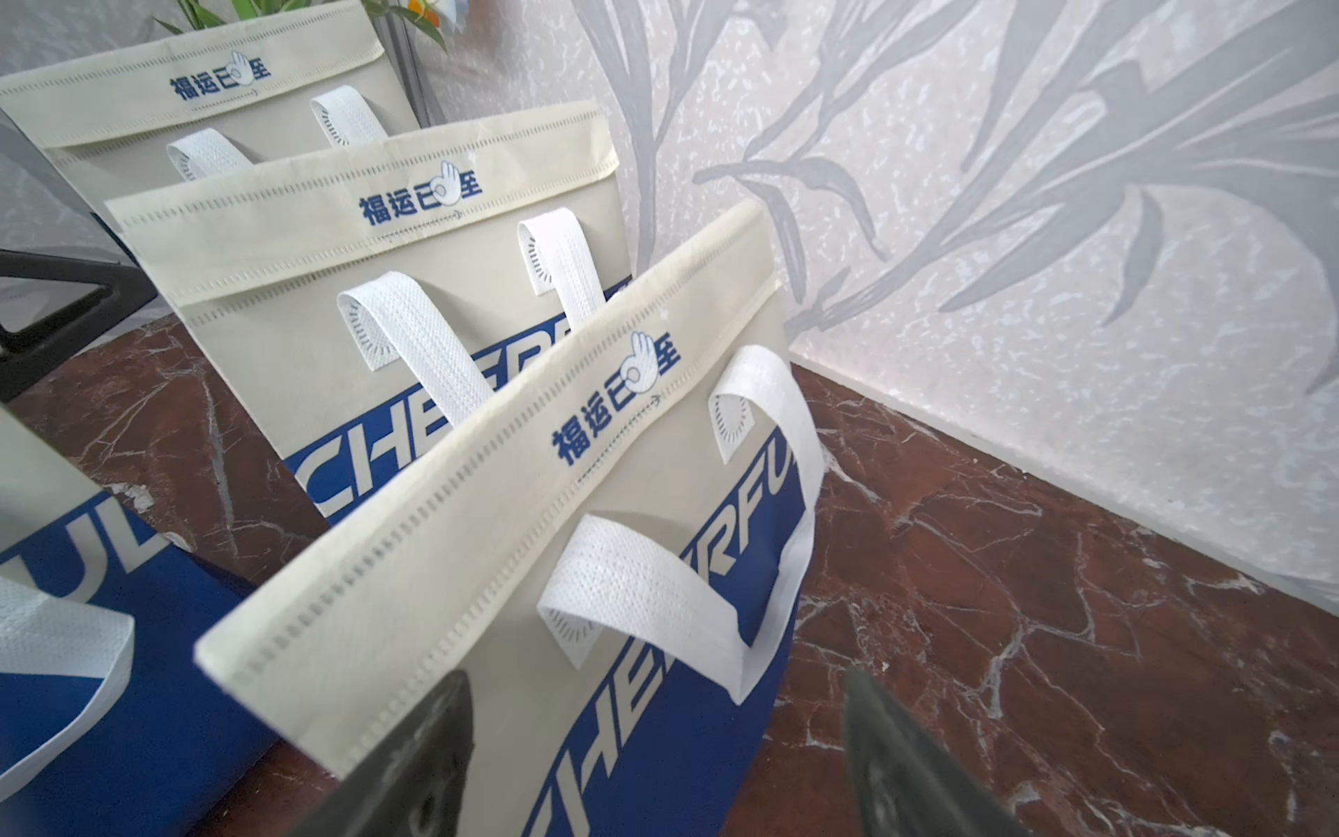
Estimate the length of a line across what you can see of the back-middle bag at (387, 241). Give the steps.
Physical span: about 18.6 cm
Opposite edges: (216, 366), (578, 103)
Span in pixels = sqrt((578 - 216)^2 + (366 - 103)^2) = 447 px
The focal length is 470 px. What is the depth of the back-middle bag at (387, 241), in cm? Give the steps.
Distance from the camera = focal length * physical span / span in pixels = 470 * 18.6 / 447 = 19.6 cm
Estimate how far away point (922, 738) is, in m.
0.07
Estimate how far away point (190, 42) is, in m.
0.27
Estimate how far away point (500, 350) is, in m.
0.24
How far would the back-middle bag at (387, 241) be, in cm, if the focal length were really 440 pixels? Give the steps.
Distance from the camera = focal length * physical span / span in pixels = 440 * 18.6 / 447 = 18.3 cm
